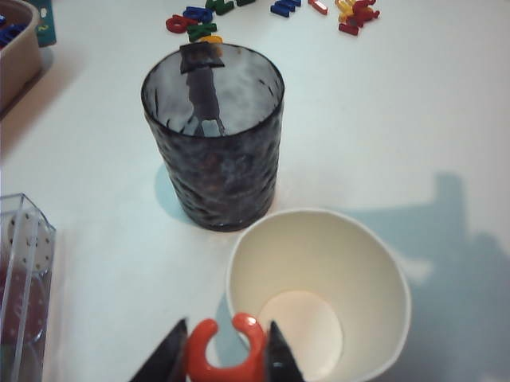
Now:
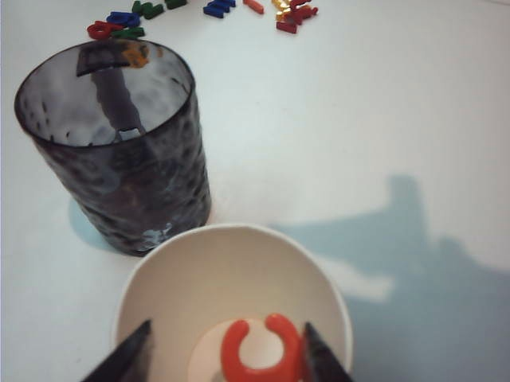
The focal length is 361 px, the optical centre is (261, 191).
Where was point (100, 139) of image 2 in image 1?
[188, 127]
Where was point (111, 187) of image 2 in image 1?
[211, 172]
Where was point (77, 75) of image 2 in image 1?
[181, 72]
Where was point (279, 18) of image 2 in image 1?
[342, 20]
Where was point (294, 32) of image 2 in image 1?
[355, 34]
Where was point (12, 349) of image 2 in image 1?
[111, 296]
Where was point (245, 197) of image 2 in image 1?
[305, 187]
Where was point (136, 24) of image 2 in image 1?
[209, 19]
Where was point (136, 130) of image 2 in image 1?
[215, 120]
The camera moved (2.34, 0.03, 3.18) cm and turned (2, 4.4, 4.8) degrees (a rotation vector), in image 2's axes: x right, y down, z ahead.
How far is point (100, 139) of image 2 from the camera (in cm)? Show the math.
Same point in image 1: (188, 127)
Lens distortion: small
Without the rotation = (188, 127) rotated by (-2, -4.4, -4.8) degrees = (154, 146)
Parallax in x = 154 - 100 = 54 px
Pixels from centre = 154 - 261 = -107 px
Depth = (focal length * move right - pixels from centre * move ahead) / parallax = (361 * 2.34 - (-107) * 3.18) / 54 = (844.74 - (-340.26)) / 54 = 1185 / 54 = 21.9 cm
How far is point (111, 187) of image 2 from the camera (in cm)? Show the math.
Same point in image 1: (211, 172)
Lens distortion: small
Without the rotation = (211, 172) rotated by (-2, -4.4, -4.8) degrees = (182, 190)
Parallax in x = 182 - 111 = 71 px
Pixels from centre = 182 - 261 = -79 px
Depth = (focal length * move right - pixels from centre * move ahead) / parallax = (361 * 2.34 - (-79) * 3.18) / 71 = (844.74 - (-251.22)) / 71 = 1095.96 / 71 = 15.4 cm
